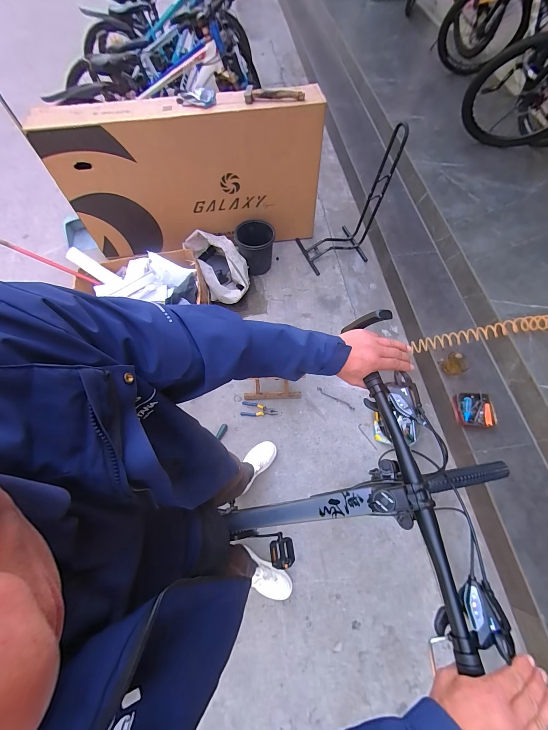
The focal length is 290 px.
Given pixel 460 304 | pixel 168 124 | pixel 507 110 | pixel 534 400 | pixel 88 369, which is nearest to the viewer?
pixel 88 369

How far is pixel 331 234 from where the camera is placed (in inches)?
81.09

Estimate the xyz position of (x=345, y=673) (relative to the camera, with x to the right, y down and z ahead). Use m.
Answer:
(0.264, 1.141, 1.078)

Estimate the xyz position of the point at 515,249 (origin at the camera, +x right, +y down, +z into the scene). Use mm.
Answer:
(1269, -605, 1529)

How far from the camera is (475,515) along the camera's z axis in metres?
1.31

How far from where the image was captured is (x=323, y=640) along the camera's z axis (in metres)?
1.13

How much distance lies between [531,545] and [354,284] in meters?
1.52

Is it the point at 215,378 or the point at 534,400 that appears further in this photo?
the point at 534,400

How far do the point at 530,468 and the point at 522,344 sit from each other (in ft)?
1.79

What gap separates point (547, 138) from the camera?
177.5 cm

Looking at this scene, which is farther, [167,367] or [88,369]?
[167,367]

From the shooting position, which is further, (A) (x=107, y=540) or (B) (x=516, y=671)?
(B) (x=516, y=671)

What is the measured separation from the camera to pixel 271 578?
1141 mm

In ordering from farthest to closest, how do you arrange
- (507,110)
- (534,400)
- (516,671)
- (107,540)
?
(507,110)
(534,400)
(516,671)
(107,540)

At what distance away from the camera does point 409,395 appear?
0.54 m

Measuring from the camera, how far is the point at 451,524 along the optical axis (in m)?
1.30

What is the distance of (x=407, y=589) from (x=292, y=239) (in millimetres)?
1999

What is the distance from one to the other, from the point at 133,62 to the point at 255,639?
302.4 cm

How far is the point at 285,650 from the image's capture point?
1116 millimetres

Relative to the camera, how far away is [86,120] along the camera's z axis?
4.313 feet

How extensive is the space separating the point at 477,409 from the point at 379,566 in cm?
81.2

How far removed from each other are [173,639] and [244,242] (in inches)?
73.55

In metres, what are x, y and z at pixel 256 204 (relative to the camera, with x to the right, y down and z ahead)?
(-0.103, -0.965, 1.755)
